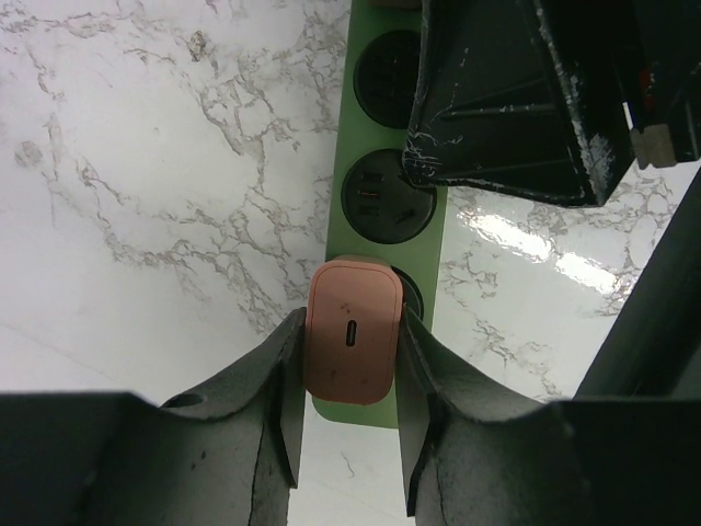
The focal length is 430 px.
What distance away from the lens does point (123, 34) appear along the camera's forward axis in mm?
196

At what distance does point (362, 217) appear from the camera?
0.548ft

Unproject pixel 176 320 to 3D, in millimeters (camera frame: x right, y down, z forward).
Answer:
(-86, 27, 204)

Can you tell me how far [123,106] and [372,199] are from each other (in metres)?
0.129

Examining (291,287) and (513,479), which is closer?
(513,479)

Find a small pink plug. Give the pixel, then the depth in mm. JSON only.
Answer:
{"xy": [352, 373], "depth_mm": 127}

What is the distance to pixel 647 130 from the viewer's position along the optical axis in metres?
0.078

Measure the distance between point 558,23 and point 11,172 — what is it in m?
0.237

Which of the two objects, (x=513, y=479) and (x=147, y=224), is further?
(x=147, y=224)

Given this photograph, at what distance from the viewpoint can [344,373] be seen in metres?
0.127

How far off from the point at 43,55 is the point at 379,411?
0.222 meters

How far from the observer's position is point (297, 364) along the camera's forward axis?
4.64 inches

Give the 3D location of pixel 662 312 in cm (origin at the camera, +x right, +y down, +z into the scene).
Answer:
(14.2, 2.2, 19.8)

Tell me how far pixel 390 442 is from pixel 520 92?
0.164m

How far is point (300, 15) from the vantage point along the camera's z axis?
7.56 inches

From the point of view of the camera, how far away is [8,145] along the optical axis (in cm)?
20.2

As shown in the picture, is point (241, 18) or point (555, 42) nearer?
point (555, 42)

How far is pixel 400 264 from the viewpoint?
169mm

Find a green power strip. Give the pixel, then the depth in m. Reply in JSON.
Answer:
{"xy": [421, 236], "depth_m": 0.167}
